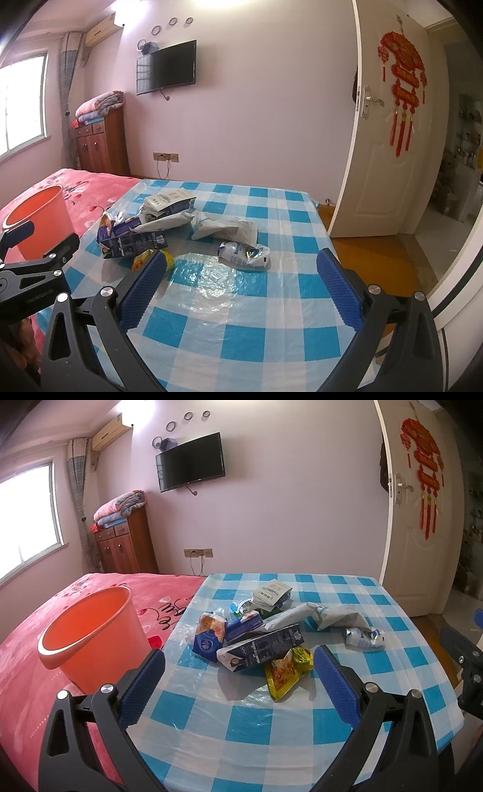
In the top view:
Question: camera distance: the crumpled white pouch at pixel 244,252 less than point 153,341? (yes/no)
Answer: no

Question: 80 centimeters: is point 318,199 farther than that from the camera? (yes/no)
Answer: yes

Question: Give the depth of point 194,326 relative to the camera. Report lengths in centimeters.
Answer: 21.4 centimeters

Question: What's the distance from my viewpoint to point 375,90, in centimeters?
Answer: 75.0 centimeters

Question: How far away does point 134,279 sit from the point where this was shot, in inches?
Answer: 2.9 inches

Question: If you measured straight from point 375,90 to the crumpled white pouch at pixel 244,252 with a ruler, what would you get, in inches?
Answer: 45.3 inches

